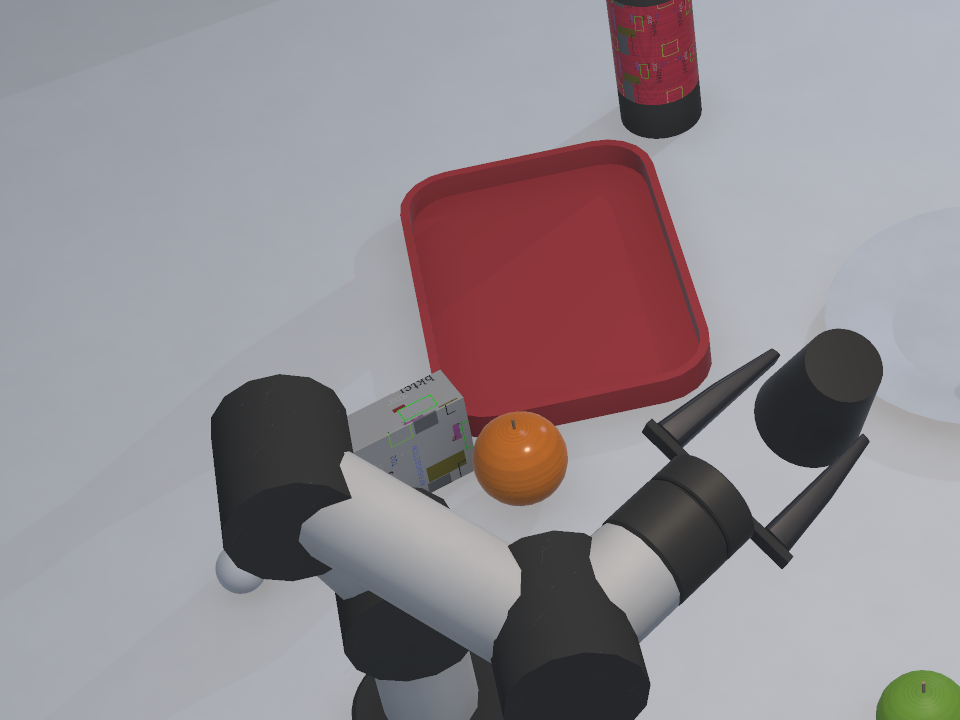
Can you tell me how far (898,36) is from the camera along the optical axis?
2153 millimetres

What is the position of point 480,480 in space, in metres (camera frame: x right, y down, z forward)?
(0.000, 0.094, 1.776)

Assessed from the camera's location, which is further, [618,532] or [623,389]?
[623,389]

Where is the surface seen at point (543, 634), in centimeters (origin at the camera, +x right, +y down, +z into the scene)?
(3.7, 16.2, 133.8)

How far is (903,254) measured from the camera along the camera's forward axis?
6.310 ft

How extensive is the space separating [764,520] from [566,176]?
1.492 feet

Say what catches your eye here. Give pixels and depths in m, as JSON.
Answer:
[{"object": "tray", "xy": [555, 285], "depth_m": 1.971}]

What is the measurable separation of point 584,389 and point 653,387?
0.064 metres

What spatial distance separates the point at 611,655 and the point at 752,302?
2.146 feet

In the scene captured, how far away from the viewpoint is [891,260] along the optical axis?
1919mm

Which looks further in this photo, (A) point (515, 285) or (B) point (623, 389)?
(A) point (515, 285)

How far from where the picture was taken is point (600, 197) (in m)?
2.045

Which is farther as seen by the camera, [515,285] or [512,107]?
[512,107]

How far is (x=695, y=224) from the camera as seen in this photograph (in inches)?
78.96

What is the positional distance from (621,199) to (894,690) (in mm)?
628

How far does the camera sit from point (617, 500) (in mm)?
1789

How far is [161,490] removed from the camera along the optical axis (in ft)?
6.128

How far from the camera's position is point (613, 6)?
6.599 feet
